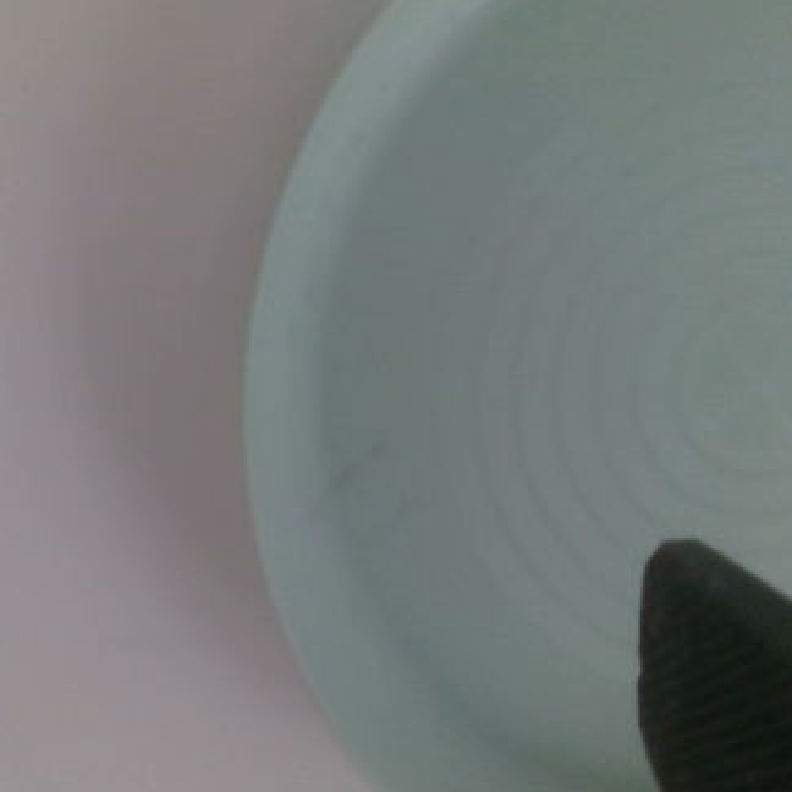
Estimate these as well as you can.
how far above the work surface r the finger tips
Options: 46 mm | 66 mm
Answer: 66 mm
